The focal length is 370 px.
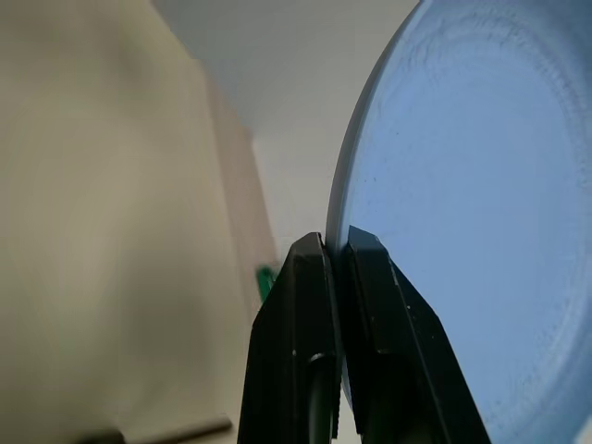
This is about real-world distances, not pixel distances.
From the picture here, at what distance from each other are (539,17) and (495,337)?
13.1 centimetres

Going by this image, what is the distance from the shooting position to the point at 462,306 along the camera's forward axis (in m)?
0.141

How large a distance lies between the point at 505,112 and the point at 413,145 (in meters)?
0.055

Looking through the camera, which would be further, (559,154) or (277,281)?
(559,154)

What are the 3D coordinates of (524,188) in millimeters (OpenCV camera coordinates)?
(100, -15, 157)

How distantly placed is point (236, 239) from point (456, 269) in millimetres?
428

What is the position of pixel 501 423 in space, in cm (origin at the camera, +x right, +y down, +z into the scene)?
(8.6, 8.2, 14.8)

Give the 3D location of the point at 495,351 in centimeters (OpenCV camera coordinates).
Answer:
(8.7, 5.5, 15.5)

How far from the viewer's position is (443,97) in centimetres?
12.6

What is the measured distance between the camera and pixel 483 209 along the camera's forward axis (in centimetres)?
14.3

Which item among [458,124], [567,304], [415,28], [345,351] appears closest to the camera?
[345,351]

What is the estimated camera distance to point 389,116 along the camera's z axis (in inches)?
4.48

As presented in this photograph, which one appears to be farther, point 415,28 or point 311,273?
point 415,28

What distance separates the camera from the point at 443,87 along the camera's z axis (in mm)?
125

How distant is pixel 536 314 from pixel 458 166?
89 millimetres

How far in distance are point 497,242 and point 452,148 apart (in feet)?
0.154

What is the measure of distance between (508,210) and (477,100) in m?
0.048

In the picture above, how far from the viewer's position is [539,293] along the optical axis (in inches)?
6.58

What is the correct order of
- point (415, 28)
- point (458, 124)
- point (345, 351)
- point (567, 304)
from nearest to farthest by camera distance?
point (345, 351)
point (415, 28)
point (458, 124)
point (567, 304)

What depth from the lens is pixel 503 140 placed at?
5.79 inches

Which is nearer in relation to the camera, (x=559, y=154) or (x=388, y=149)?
(x=388, y=149)

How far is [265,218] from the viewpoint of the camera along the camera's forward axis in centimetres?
73.5

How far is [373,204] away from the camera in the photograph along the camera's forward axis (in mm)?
112
